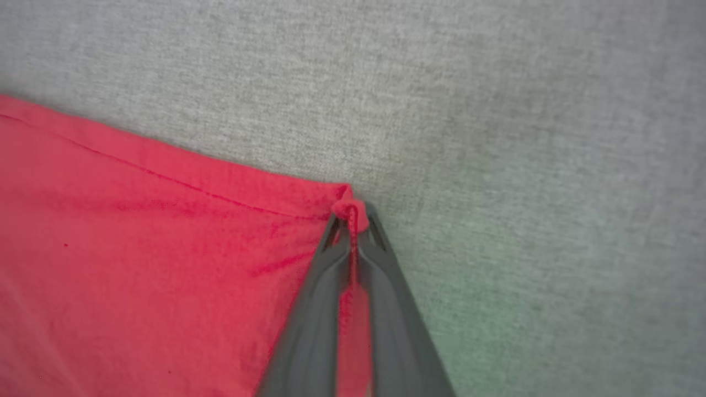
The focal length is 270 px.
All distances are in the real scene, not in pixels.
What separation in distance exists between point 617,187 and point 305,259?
0.356 feet

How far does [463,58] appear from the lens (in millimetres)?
89

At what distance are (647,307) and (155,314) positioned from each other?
18.4 cm

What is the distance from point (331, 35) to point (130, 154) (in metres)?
0.090

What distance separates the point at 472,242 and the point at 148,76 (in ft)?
0.456

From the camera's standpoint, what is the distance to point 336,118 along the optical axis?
0.313ft

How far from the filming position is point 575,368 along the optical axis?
92 mm

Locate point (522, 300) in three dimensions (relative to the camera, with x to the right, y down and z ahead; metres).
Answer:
(0.060, 0.037, 0.092)

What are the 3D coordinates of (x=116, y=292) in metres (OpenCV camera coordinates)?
(-0.099, 0.041, 0.108)

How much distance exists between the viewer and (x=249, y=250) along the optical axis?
0.327ft

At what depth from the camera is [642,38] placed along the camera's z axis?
0.270 ft

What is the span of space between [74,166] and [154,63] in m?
0.055

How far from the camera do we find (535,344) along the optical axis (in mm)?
93

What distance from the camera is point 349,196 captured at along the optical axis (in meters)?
0.093

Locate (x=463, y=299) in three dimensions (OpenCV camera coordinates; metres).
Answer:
(0.040, 0.037, 0.095)

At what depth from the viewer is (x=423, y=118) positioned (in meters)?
0.092

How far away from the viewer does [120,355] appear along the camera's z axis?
4.35 inches

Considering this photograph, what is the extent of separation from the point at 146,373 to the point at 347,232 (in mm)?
110
